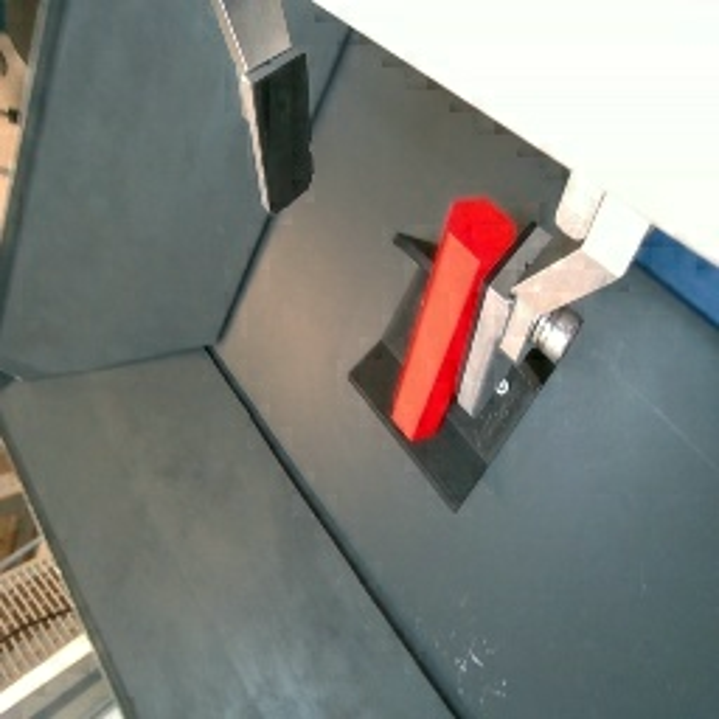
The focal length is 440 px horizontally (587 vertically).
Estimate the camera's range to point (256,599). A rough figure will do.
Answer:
404 mm.
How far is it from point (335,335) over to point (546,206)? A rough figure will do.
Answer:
197 mm.
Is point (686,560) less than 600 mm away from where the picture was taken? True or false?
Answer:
True.
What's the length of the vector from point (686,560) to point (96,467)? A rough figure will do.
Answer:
512 mm.
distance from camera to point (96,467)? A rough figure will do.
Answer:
449 mm.
